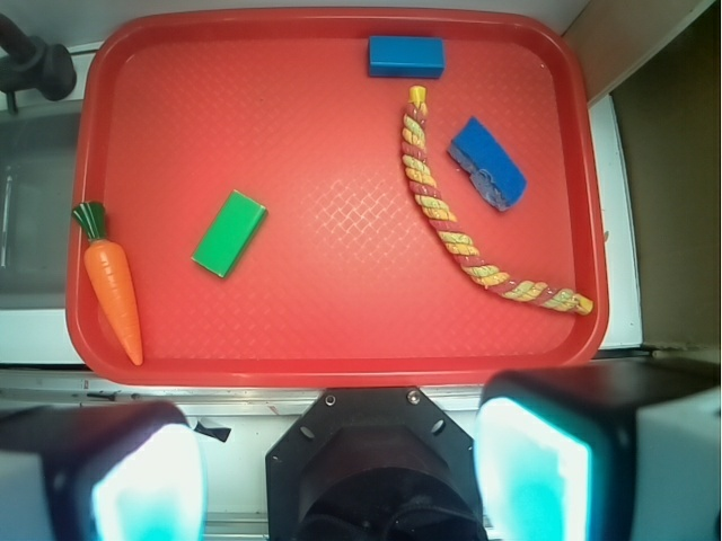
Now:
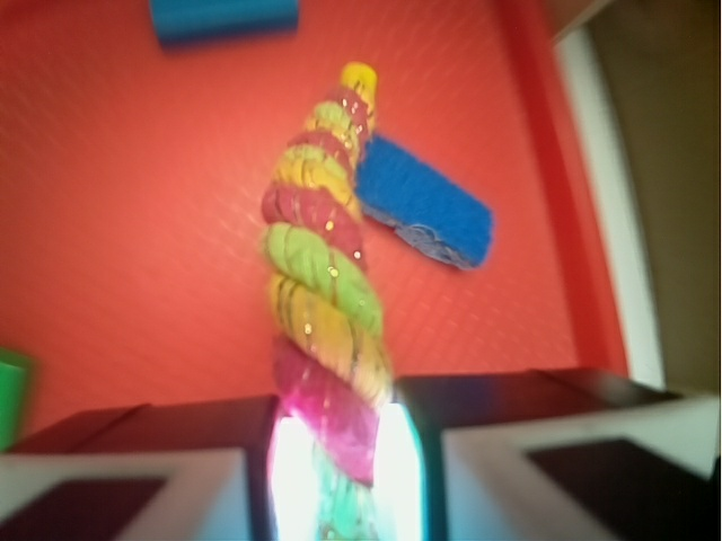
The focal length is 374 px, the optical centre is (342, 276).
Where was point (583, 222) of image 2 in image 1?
[582, 198]
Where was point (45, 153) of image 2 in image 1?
[298, 110]
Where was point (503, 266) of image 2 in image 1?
[529, 216]
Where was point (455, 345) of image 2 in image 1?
[493, 254]
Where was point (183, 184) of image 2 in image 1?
[364, 139]
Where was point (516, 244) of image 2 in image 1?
[539, 205]
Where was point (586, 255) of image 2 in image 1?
[581, 218]
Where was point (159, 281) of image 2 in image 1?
[342, 184]
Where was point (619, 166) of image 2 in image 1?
[618, 177]
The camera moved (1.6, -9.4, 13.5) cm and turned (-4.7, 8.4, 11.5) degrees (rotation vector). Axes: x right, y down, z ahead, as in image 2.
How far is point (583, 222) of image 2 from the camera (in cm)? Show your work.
Same point in image 1: (582, 198)
Lens distortion: too large to triangulate
Estimated depth: about 17.2 cm
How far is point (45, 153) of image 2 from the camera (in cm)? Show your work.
Same point in image 1: (298, 110)
Lens distortion: too large to triangulate
Estimated depth: about 14.6 cm
